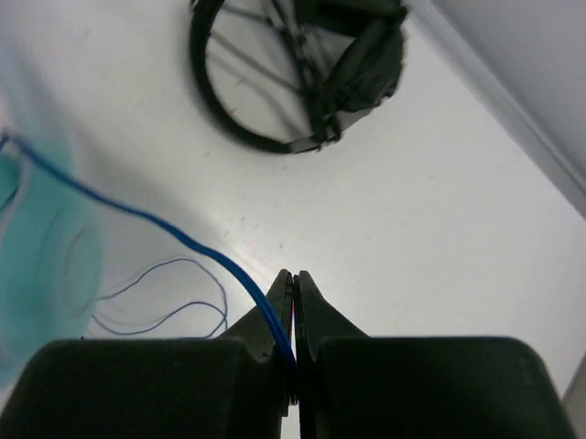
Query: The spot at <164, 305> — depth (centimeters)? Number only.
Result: 30.6
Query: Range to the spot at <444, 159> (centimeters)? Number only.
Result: 39.6
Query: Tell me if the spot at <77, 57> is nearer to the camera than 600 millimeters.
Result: Yes
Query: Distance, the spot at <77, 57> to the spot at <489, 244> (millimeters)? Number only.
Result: 449
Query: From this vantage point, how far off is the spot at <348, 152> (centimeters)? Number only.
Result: 36.0
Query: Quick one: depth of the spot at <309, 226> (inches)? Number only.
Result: 13.7
